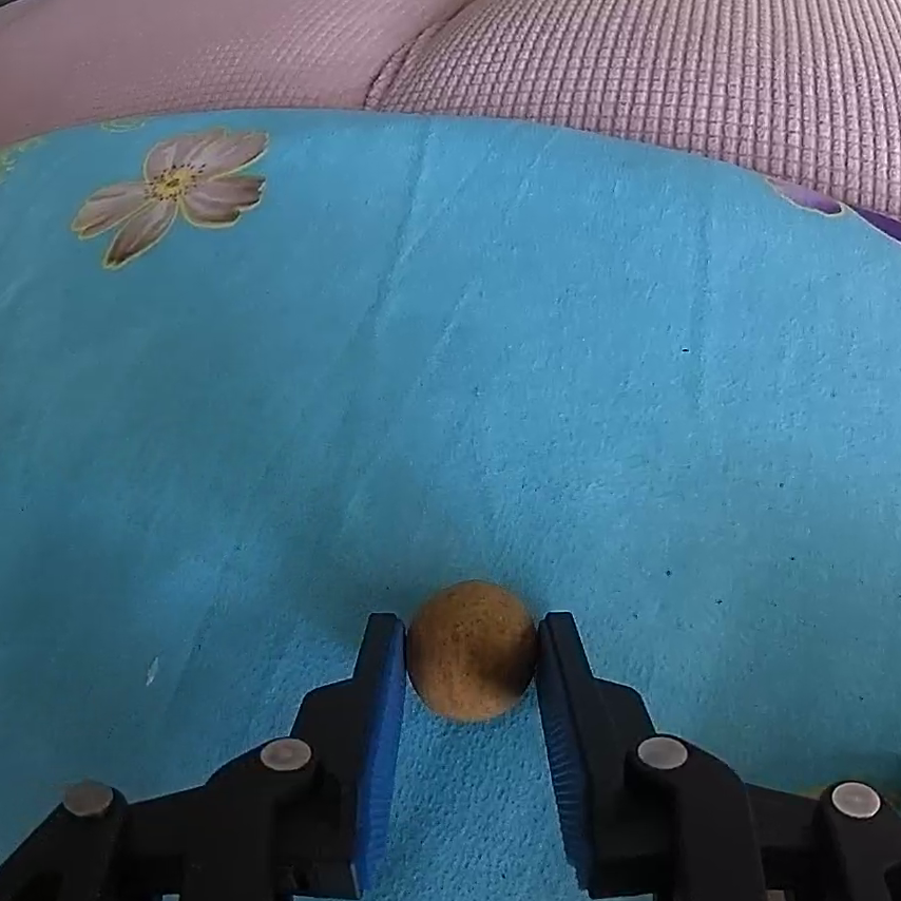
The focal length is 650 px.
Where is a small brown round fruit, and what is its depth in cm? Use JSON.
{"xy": [473, 652], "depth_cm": 11.3}
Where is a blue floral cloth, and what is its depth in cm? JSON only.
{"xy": [573, 397], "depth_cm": 15.3}
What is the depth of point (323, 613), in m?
0.135
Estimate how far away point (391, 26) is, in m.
0.339
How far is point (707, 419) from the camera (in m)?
0.145
